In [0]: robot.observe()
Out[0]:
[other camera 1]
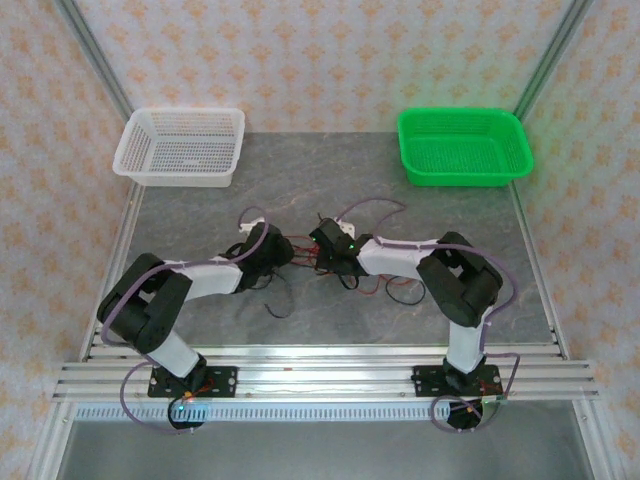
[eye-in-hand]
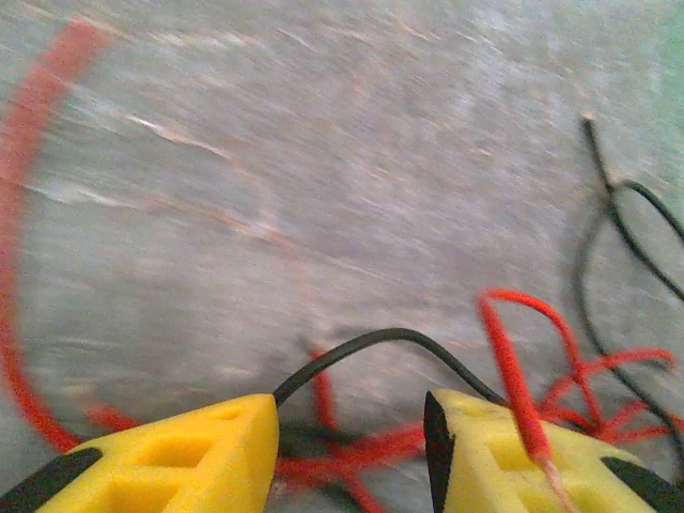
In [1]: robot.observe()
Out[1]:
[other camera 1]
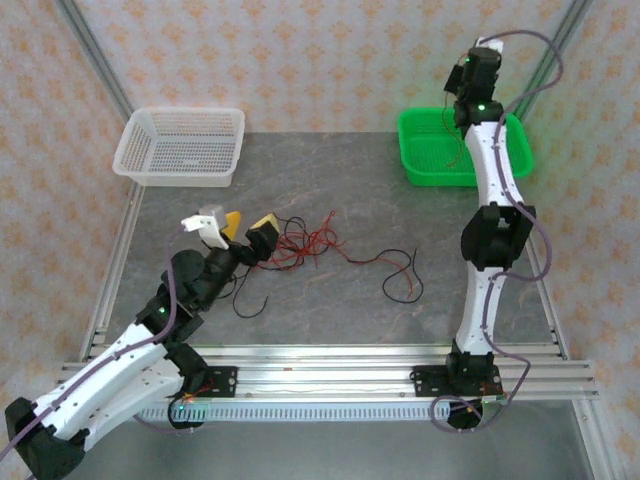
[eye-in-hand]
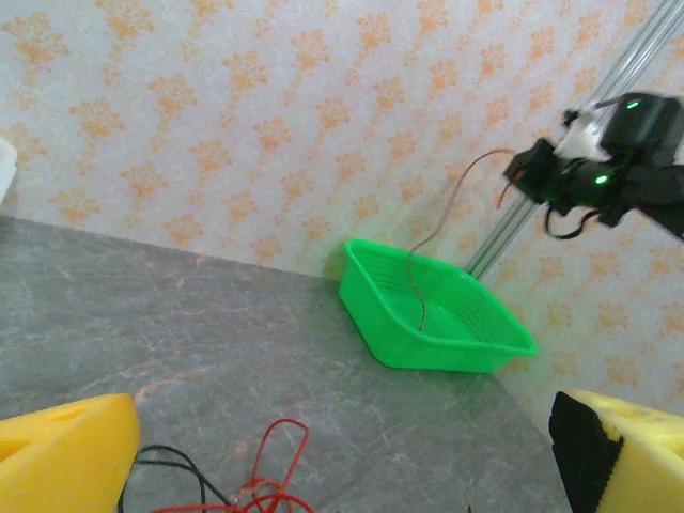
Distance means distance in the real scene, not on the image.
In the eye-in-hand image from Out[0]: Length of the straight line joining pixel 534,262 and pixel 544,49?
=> roughly 93 millimetres
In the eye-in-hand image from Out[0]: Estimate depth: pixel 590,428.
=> roughly 156 millimetres
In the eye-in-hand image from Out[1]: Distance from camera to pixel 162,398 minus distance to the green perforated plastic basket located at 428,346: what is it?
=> roughly -182 millimetres
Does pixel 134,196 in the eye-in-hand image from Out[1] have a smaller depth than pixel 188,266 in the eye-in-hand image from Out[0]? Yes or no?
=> no
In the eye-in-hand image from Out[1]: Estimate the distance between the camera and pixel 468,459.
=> roughly 575 millimetres
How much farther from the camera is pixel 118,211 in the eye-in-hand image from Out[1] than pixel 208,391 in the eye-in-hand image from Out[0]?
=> 483 millimetres
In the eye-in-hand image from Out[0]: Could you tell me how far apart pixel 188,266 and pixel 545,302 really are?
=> roughly 126 millimetres
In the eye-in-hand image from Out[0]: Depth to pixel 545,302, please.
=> roughly 155 millimetres
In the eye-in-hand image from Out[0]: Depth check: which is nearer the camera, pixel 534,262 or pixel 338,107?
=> pixel 338,107
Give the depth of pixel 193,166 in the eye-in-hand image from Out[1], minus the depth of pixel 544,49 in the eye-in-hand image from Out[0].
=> 413 millimetres
